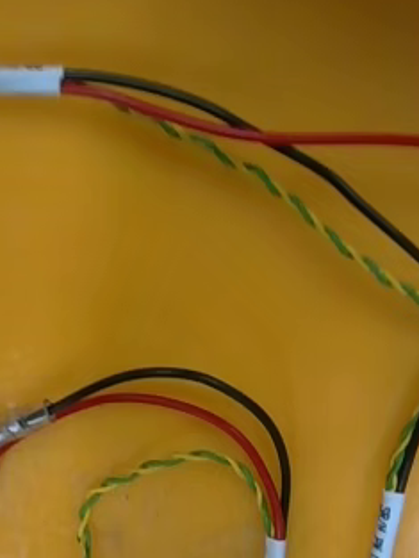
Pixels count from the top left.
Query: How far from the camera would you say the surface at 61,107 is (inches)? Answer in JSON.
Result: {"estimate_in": 5.0}
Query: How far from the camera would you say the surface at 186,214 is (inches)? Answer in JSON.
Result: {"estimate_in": 5.3}
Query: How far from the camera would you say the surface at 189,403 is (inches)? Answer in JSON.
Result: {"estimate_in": 5.6}
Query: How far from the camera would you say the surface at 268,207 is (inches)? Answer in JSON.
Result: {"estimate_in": 5.4}
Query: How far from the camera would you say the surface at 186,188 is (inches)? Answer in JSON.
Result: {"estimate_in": 5.3}
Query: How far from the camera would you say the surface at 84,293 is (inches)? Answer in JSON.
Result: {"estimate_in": 5.3}
